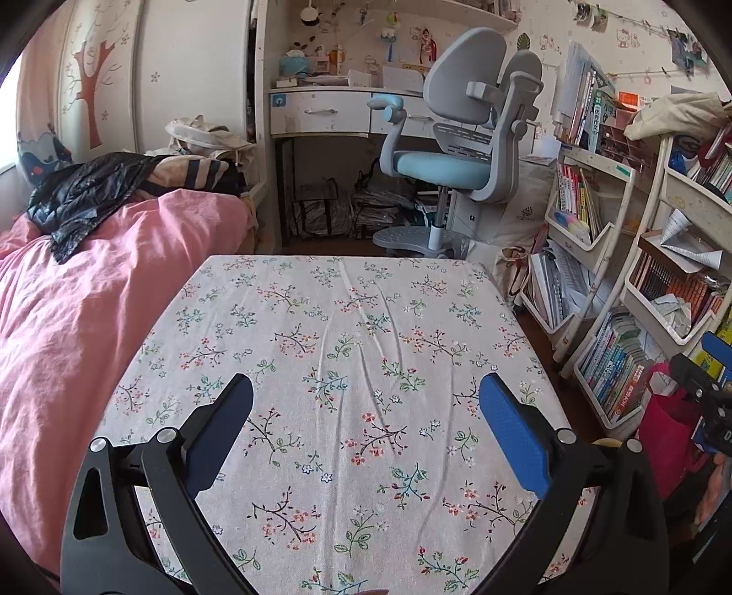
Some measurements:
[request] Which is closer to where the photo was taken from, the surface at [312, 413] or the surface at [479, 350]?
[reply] The surface at [312, 413]
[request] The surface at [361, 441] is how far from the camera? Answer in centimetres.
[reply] About 22.4 cm
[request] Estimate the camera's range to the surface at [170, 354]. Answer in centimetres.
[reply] About 27.9 cm
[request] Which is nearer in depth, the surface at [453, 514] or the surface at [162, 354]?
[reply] The surface at [453, 514]
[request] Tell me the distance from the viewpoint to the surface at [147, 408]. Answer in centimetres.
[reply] About 21.4 cm
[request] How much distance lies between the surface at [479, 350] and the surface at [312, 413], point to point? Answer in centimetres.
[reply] About 20.5 cm
